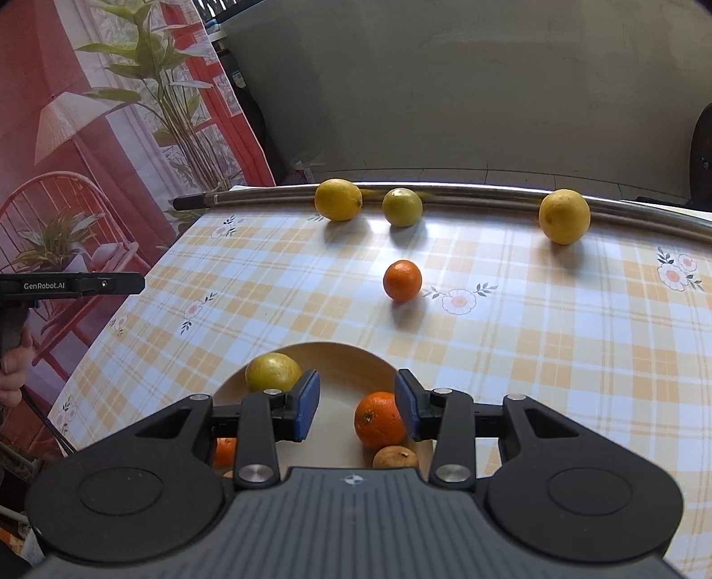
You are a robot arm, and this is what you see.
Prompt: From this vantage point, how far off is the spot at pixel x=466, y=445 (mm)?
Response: 66 mm.

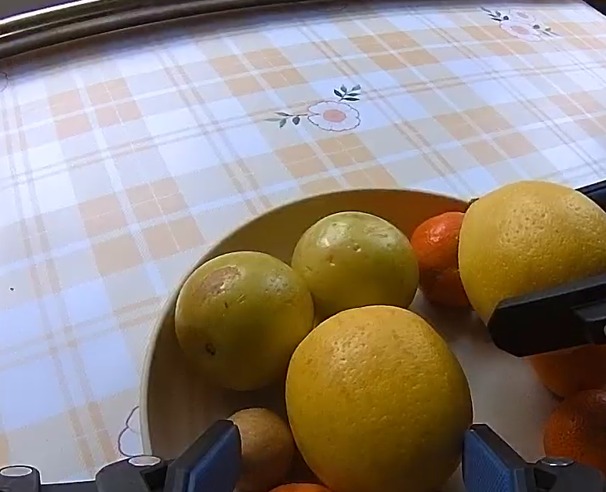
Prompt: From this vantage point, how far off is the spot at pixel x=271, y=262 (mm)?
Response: 199 mm.

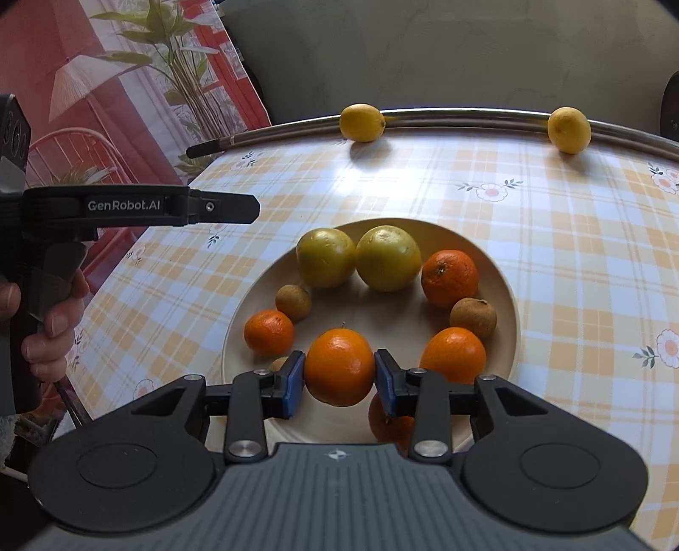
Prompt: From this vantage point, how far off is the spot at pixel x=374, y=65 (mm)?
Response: 1199 mm.

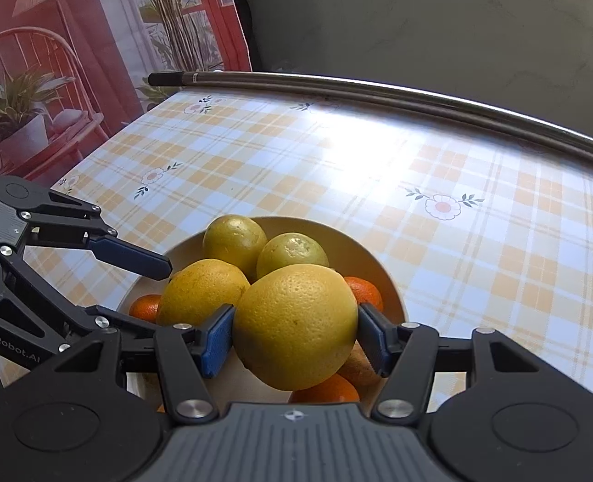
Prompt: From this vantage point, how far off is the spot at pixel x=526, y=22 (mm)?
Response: 820 mm.

